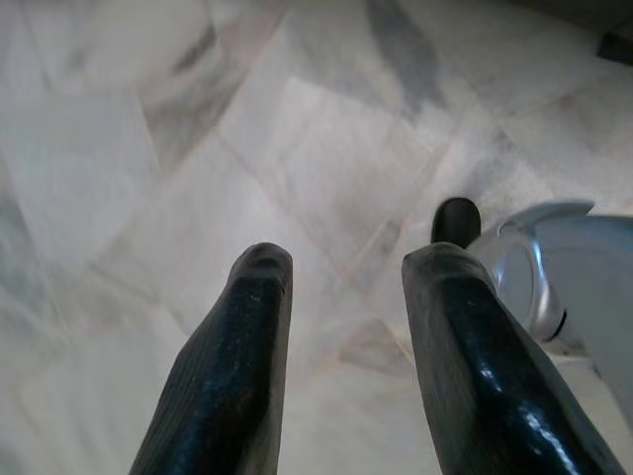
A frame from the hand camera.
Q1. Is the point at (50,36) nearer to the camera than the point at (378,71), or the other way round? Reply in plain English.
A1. the point at (378,71)

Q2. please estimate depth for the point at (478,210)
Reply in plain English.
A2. Approximately 23.8 inches.

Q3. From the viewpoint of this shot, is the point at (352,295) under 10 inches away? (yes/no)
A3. No.

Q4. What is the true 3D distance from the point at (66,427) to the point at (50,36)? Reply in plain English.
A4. approx 30.6 inches

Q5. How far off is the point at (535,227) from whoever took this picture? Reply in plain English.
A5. The depth is 10.4 inches.

